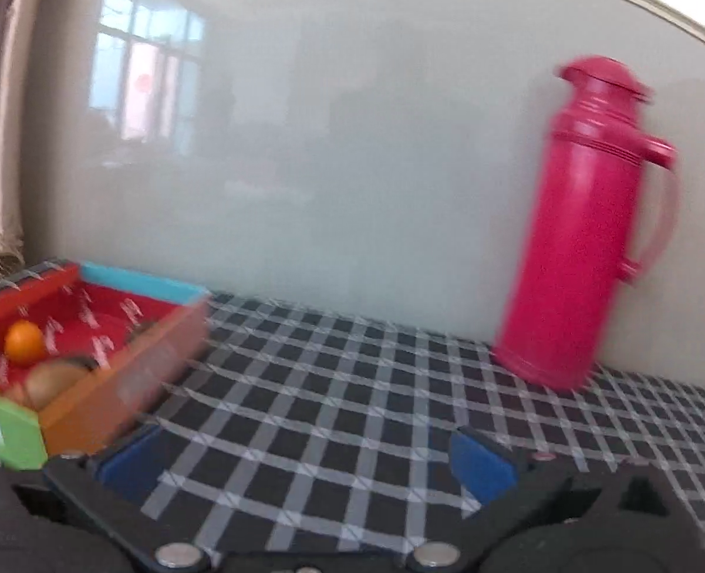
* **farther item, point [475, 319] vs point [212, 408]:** Point [475, 319]
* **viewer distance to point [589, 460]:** 337 millimetres
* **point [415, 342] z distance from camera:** 522 millimetres
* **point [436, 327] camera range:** 587 millimetres
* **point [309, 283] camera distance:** 594 millimetres
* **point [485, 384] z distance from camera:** 451 millimetres
